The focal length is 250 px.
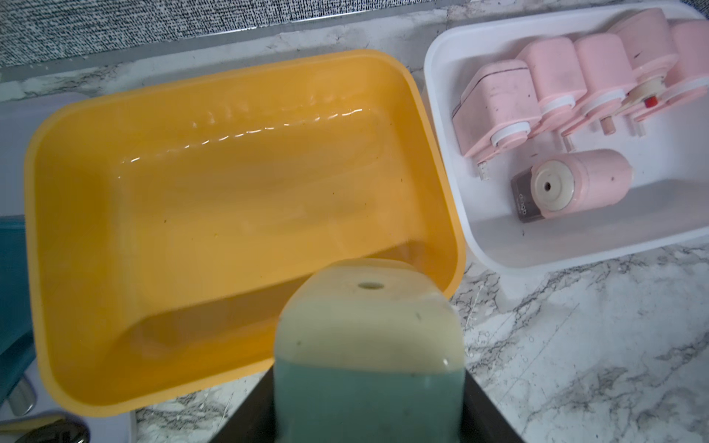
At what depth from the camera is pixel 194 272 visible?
26.7 cm

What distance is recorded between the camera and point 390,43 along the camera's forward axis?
33.0cm

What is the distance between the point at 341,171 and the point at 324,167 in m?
0.020

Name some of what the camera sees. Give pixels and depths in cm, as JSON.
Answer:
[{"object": "yellow plastic tub", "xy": [240, 177], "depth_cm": 28.3}, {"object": "shallow white plastic tray", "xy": [433, 77], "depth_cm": 26.1}]

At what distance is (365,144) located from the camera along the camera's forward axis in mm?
298

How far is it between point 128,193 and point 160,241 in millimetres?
60

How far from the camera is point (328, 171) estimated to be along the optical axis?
29.1cm

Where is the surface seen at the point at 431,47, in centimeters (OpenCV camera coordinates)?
(7.0, -17.1, 25.4)

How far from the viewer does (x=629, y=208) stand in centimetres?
31.3

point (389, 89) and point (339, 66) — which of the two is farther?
point (389, 89)

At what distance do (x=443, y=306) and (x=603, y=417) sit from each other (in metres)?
0.374

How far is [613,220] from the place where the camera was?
12.18 inches

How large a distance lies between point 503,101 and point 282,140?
23.7 centimetres

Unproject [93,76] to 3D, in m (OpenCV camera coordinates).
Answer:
(-0.328, -0.170, 0.301)

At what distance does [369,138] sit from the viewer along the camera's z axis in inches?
11.79

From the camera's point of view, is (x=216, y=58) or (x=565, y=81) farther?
(x=216, y=58)

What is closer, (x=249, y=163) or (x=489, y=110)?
(x=489, y=110)

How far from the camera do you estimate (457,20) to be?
344mm
